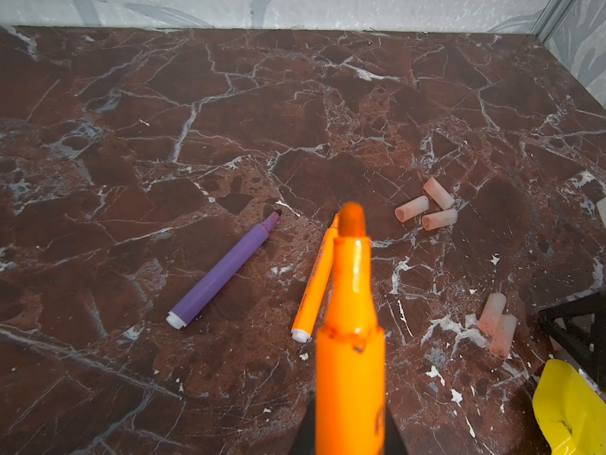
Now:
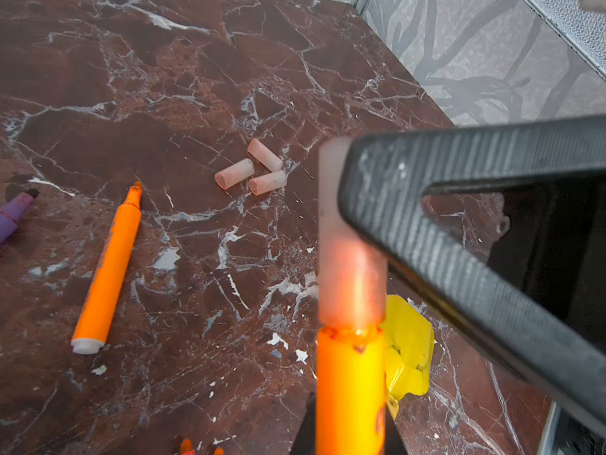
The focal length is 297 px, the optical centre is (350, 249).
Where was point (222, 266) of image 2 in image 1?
[394, 291]
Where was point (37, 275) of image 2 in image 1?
[274, 273]
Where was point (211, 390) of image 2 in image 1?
hidden
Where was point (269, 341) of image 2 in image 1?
[428, 372]
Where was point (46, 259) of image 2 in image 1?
[280, 262]
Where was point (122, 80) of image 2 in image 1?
[335, 125]
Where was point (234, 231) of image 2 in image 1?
[406, 261]
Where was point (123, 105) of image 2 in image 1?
[334, 146]
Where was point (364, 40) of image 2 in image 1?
[547, 72]
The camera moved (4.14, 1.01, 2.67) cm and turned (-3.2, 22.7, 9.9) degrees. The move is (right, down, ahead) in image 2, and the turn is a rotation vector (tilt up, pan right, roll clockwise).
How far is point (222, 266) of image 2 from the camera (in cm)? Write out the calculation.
In image 1: (394, 291)
Lens distortion: small
With the camera's turn undone = (394, 291) rotated by (3.2, -22.7, -9.9) degrees = (280, 277)
Shift in x = 280 − 222 = 58 px
Pixels from centre = 280 − 350 = -70 px
Depth = (focal length × move right − pixels from centre × move ahead) / shift = (297 × 4.14 − (-70) × 2.67) / 58 = (1229.58 − (-186.9)) / 58 = 1416.48 / 58 = 24.4 cm
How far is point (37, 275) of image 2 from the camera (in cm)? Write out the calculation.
In image 1: (274, 273)
Lens distortion: small
With the camera's turn undone = (274, 273) rotated by (3.2, -22.7, -9.9) degrees = (133, 286)
Shift in x = 133 − 37 = 96 px
Pixels from centre = 133 − 350 = -217 px
Depth = (focal length × move right − pixels from centre × move ahead) / shift = (297 × 4.14 − (-217) × 2.67) / 96 = (1229.58 − (-579.39)) / 96 = 1808.97 / 96 = 18.8 cm
